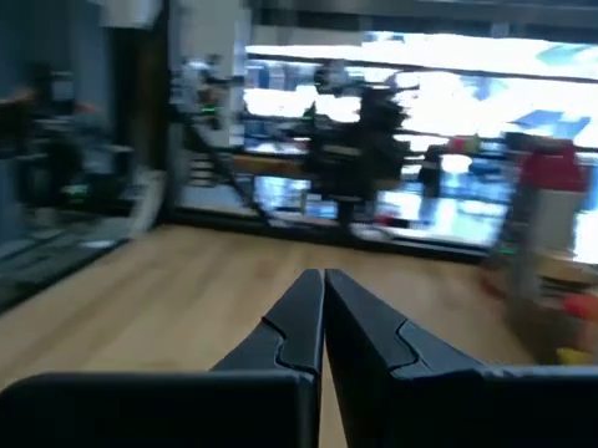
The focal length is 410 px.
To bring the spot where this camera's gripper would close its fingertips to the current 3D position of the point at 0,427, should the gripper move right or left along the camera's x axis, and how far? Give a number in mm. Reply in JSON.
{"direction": "left", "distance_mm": 35}

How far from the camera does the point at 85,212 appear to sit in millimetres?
846

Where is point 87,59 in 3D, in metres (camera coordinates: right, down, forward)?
(-1.699, -1.326, 3.188)

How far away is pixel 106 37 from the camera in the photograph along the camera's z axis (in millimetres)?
3399

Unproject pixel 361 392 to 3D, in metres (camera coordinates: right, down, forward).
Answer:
(0.012, 0.031, 0.075)

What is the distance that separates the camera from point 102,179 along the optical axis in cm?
92.1

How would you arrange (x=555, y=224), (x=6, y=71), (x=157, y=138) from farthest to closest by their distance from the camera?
(x=6, y=71), (x=157, y=138), (x=555, y=224)

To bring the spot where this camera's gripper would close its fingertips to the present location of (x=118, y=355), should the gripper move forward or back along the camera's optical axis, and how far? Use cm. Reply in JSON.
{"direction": "forward", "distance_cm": 28.7}

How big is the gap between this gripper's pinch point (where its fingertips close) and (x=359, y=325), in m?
0.04

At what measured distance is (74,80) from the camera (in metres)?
3.06

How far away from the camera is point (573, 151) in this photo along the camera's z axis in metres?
0.55

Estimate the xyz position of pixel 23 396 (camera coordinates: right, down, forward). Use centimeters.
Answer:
(-2.4, 1.5, 3.4)

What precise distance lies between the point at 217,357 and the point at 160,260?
0.898 feet

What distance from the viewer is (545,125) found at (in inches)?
146.98

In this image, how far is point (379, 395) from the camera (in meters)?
0.07

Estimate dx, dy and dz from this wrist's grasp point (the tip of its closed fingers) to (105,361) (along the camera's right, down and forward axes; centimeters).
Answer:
(-19.6, 11.5, 27.6)

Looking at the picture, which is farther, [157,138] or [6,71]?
[6,71]

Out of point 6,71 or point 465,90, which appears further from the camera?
point 465,90

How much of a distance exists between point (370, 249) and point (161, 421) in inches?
29.78

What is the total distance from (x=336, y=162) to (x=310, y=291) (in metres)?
0.53

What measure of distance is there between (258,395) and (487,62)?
4.25 m

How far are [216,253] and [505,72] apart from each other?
3839mm

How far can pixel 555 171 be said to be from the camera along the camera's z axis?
1.822 feet

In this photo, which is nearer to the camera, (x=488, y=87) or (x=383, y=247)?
(x=383, y=247)

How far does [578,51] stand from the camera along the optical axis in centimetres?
353.8

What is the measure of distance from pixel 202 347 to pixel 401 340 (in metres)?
0.39

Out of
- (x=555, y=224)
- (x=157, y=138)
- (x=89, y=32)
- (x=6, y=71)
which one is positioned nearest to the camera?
(x=555, y=224)
